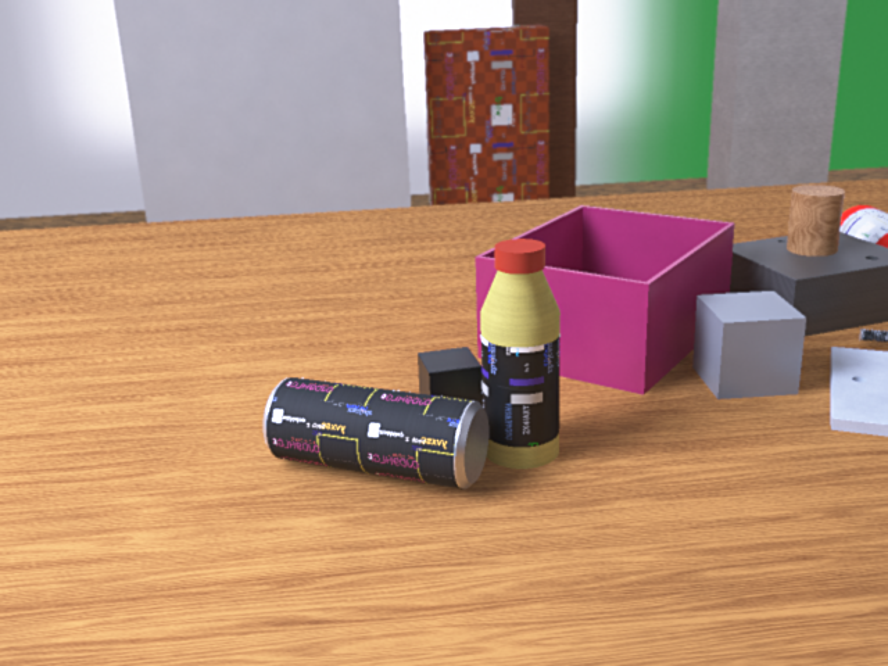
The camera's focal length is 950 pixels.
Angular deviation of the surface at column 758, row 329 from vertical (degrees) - 0°
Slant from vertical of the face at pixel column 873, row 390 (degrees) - 90°
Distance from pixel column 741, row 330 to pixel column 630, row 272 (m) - 0.213 metres
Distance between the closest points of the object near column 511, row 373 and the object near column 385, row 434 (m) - 0.004 metres
